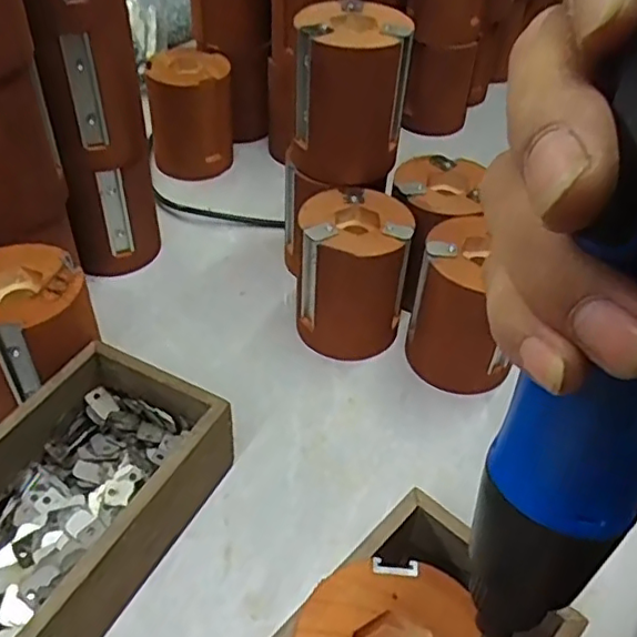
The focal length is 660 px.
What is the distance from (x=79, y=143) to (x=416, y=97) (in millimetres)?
420

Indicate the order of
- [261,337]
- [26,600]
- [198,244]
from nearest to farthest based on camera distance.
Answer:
[26,600], [261,337], [198,244]

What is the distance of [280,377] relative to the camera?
48.5cm

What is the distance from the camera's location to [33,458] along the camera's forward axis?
1.274ft

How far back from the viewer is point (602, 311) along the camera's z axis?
0.122 m

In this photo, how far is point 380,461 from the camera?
43.6 cm

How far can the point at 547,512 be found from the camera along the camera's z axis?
6.31 inches

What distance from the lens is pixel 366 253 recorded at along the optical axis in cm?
43.2

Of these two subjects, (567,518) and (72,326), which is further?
(72,326)

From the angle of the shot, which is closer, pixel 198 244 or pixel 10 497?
pixel 10 497

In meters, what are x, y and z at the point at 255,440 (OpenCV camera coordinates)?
(-0.042, 0.082, 0.446)

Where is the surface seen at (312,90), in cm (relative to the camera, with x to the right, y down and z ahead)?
(-0.4, -15.6, 45.4)

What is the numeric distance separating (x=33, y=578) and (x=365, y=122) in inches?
13.67

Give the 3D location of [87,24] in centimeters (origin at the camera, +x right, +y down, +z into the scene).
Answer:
(-14.8, -18.7, 42.3)

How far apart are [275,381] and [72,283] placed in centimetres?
15.9

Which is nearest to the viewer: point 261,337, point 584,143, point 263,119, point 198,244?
point 584,143

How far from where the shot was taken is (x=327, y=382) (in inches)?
18.74

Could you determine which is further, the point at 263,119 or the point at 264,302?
the point at 263,119

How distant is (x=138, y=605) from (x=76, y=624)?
0.174 ft

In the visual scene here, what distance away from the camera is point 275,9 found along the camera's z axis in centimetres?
61.6

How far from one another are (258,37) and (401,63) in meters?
0.257

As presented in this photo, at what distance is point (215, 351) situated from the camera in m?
0.504

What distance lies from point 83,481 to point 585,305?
337 mm
